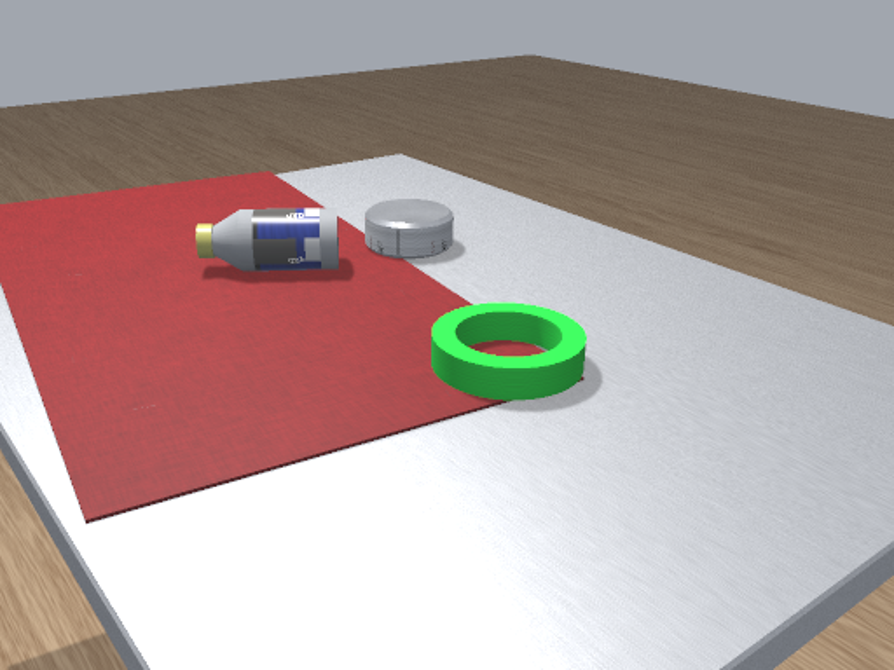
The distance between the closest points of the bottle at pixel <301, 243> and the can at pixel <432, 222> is 1.2 inches.
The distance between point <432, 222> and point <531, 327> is 7.9 inches.
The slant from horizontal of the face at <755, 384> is 0 deg.
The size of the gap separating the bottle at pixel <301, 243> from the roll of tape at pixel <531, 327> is 6.2 inches.
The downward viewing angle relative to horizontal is 25 deg.
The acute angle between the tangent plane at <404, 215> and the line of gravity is 89 deg.
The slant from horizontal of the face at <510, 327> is 90 deg.
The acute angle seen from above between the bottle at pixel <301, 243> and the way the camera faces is 84 deg.
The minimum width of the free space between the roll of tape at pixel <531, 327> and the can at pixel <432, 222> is 6.5 inches.
